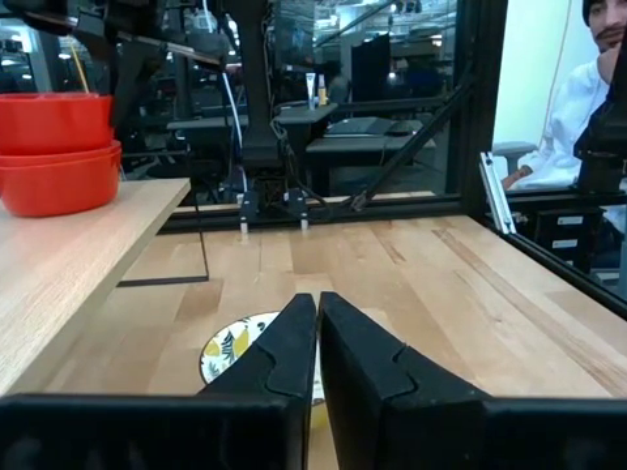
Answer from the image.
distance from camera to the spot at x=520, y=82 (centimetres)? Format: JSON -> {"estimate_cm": 193}
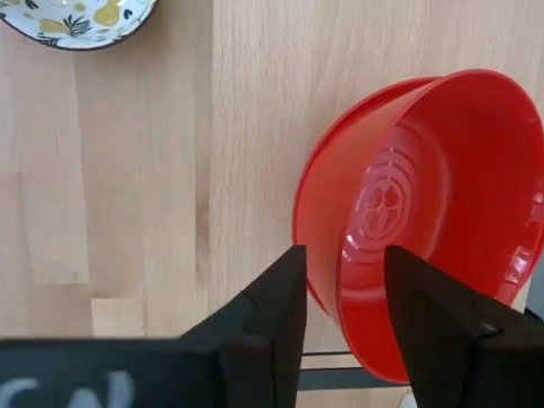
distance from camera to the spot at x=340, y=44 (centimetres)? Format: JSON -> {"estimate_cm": 19}
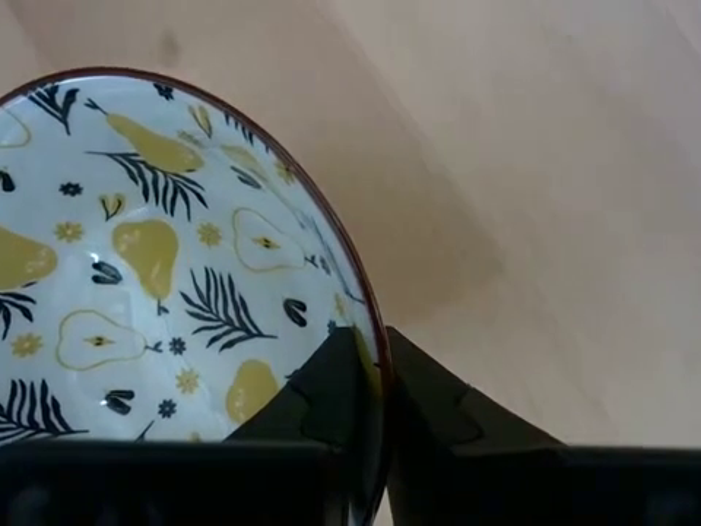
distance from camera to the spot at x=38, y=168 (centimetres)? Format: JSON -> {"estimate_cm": 12}
